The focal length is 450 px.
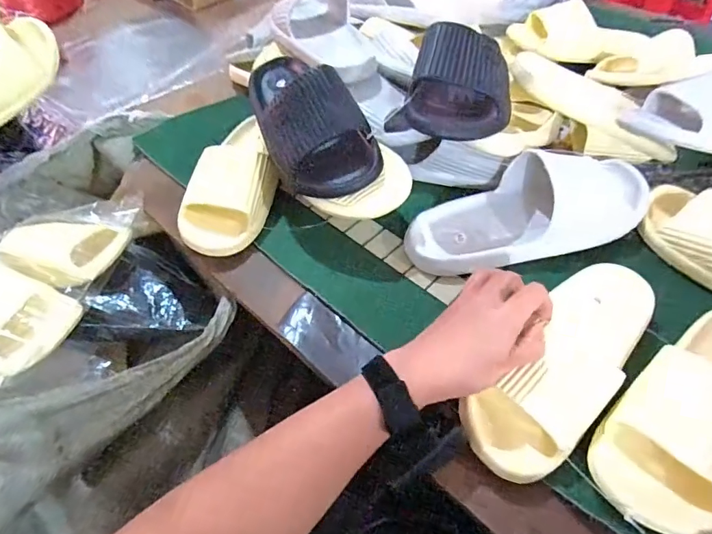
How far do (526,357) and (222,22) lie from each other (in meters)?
1.010

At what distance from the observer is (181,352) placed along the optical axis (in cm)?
46.0

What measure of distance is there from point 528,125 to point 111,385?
594 mm

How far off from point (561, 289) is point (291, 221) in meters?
0.313

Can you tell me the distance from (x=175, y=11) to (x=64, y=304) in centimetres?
80.8

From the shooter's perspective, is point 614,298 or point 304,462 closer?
point 304,462

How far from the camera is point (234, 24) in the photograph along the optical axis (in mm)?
1021

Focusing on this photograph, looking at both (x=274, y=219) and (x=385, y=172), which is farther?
(x=274, y=219)

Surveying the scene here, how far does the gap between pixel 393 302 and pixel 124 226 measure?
342mm

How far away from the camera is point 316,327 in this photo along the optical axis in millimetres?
457

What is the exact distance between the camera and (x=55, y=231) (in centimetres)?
57.0

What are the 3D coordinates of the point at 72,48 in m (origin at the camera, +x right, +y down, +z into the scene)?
(-0.582, -0.448, 0.923)

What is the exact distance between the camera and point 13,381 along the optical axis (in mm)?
438

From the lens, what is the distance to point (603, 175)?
1.615ft

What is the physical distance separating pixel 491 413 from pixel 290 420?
163 millimetres

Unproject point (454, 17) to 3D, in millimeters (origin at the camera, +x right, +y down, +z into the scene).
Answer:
(163, -414, 746)

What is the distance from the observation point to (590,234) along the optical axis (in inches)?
18.39

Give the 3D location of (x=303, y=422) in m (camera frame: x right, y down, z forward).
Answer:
(-0.040, 0.120, 0.348)

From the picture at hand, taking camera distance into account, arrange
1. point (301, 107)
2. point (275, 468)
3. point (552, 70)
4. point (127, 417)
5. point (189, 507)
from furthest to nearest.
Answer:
point (552, 70)
point (301, 107)
point (127, 417)
point (275, 468)
point (189, 507)

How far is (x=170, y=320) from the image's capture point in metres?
0.517

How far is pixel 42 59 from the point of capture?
65.4 cm

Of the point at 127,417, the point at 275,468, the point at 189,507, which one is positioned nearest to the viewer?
the point at 189,507

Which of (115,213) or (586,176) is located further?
(115,213)
